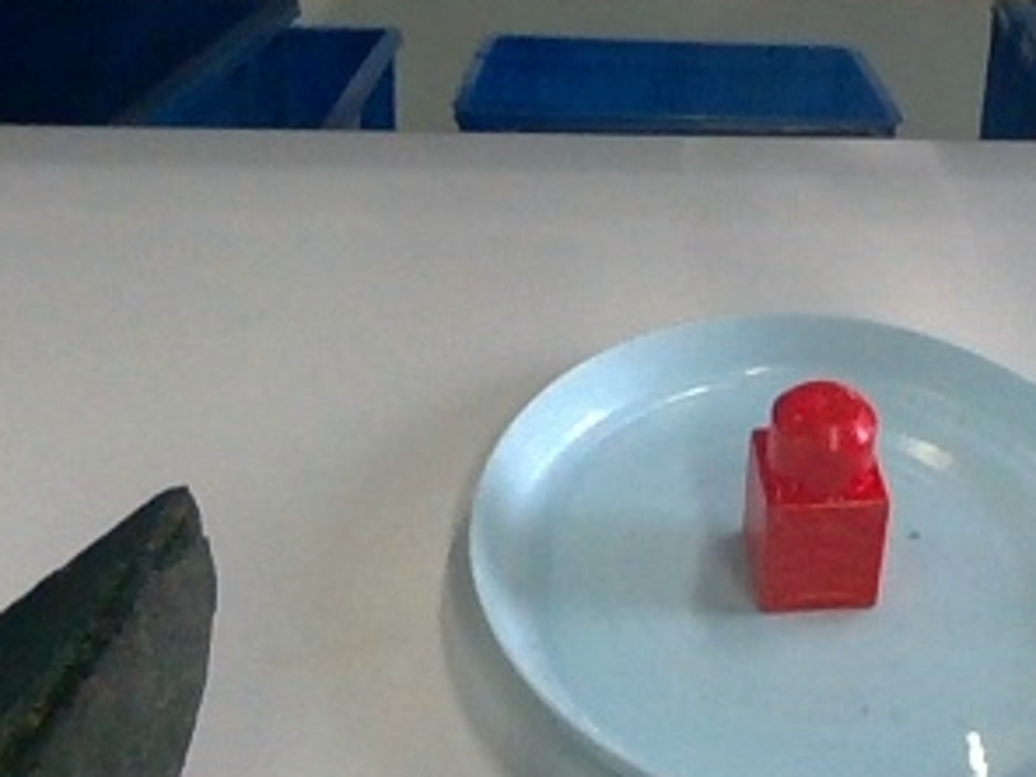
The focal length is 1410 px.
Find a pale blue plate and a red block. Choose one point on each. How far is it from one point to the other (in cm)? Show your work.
Pale blue plate: pixel (992, 673), depth ≈ 34.5 cm
Red block: pixel (817, 495), depth ≈ 34.6 cm
Gap in the image plane ≈ 6.2 cm
Depth gap = 34.6 - 34.5 = 0.1 cm
Total distance = √(gap in the image plane² + depth gap²) = √(6.2² + 0.1²) = 6.2 cm
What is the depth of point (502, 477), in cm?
38.7
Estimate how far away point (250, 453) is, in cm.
41.6
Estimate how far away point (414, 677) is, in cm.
34.4
